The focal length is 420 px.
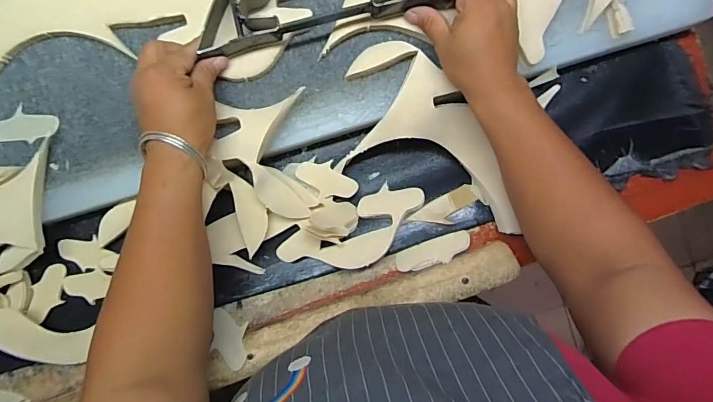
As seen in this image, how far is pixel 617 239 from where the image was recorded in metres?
0.342

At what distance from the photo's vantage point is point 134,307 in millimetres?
347

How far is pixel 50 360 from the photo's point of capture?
17.28 inches

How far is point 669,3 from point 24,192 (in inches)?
28.09

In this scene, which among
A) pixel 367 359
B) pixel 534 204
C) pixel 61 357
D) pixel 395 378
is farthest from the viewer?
pixel 61 357

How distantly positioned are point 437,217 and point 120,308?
316mm

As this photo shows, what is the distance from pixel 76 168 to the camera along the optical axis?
43.9 cm

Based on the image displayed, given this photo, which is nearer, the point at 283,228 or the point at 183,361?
the point at 183,361

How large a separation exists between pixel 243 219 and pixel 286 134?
0.102m

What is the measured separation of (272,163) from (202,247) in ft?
0.440

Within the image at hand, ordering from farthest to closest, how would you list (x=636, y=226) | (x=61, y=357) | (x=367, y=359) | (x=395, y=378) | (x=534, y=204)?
(x=61, y=357), (x=534, y=204), (x=636, y=226), (x=367, y=359), (x=395, y=378)

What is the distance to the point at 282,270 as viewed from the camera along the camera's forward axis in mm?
456

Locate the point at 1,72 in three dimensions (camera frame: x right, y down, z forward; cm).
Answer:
(-36.9, -13.4, 43.3)

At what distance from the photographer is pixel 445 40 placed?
15.62 inches

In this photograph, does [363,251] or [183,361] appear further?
[363,251]

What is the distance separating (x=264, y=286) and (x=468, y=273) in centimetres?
22.0

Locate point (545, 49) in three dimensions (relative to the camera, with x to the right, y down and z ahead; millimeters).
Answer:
(202, -162, 445)

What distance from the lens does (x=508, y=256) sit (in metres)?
0.444

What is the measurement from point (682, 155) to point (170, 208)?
55.2 centimetres

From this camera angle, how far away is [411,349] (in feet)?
0.937

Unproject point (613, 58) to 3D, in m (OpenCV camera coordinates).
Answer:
(0.305, -0.169, 0.493)

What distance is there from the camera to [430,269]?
44.6 cm

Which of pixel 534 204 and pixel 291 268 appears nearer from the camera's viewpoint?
pixel 534 204
